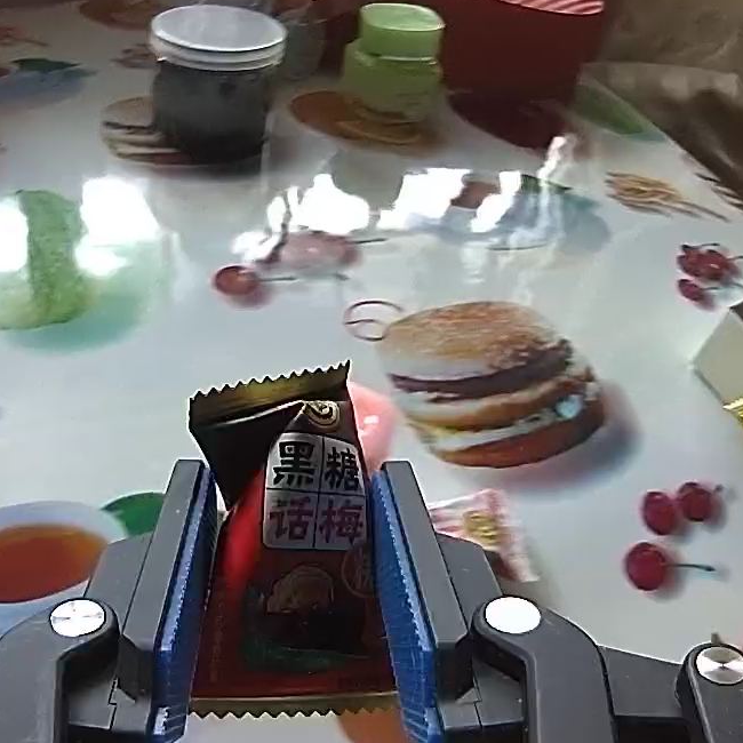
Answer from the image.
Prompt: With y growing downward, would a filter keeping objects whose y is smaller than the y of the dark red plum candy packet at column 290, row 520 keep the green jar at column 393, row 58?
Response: Yes.

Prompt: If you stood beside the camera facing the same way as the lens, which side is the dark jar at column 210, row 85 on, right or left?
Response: Left.

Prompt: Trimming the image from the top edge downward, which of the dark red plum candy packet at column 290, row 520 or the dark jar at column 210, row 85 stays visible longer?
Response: The dark red plum candy packet.

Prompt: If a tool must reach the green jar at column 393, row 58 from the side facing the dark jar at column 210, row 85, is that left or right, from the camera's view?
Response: Left.

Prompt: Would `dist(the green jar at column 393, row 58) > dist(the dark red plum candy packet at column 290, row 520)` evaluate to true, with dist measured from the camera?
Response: Yes.

